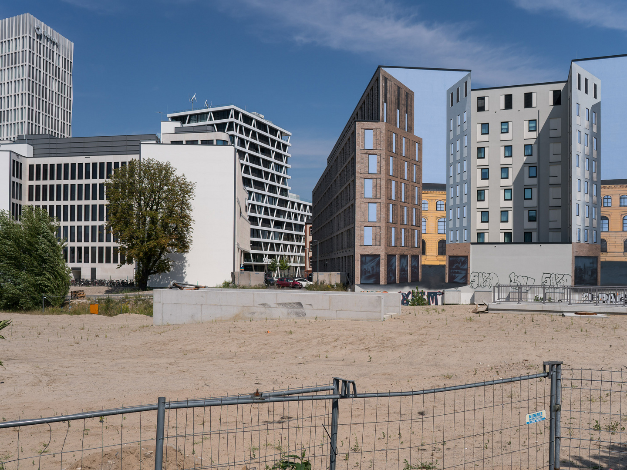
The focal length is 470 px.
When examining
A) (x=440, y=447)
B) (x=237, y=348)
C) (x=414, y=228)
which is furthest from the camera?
(x=414, y=228)

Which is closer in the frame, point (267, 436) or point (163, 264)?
point (267, 436)

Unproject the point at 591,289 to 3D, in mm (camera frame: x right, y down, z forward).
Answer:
(18435, 3623, 30595)

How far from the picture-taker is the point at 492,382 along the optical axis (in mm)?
5746

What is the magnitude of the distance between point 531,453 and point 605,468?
106 centimetres

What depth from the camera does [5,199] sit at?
70.4 m

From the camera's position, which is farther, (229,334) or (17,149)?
(17,149)

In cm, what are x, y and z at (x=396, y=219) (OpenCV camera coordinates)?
(934, -169, 5228)

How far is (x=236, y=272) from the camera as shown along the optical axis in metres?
65.4

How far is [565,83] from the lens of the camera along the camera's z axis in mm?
58993

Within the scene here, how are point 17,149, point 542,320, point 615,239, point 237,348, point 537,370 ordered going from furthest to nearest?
point 17,149
point 615,239
point 542,320
point 237,348
point 537,370

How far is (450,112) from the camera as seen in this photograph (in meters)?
67.3

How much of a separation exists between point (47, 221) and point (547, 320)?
116 ft

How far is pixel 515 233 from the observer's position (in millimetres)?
62859

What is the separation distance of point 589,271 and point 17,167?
81.8 metres

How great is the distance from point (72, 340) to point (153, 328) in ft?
12.3

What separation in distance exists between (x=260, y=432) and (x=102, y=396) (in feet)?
16.1

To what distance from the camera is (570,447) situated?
7090mm

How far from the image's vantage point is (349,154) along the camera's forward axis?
59.5 metres

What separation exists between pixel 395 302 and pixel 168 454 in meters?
21.0

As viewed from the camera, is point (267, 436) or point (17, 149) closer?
point (267, 436)

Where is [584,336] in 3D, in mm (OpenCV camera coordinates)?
(11089, 4134, 18850)

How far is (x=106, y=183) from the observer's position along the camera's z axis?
191 ft
